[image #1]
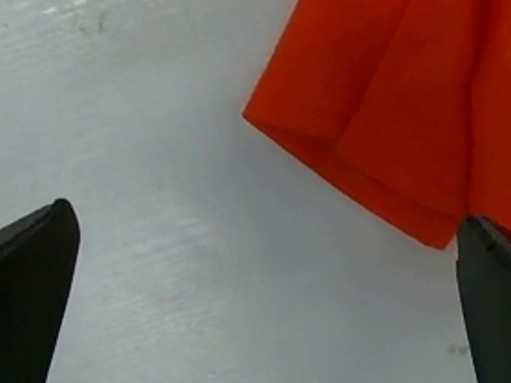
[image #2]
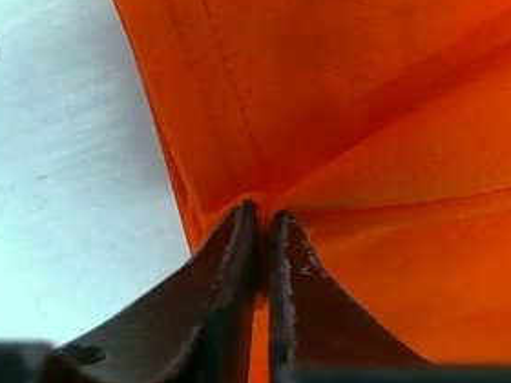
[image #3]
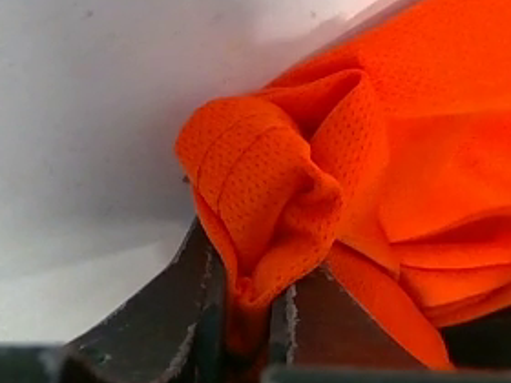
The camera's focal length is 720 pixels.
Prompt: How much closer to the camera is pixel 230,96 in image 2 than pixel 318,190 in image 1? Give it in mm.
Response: 150

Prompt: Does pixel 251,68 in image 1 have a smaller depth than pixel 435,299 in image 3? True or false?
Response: false

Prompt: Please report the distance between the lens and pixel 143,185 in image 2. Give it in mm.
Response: 174

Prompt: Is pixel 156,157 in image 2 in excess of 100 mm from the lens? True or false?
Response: true

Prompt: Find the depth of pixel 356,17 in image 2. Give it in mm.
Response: 151

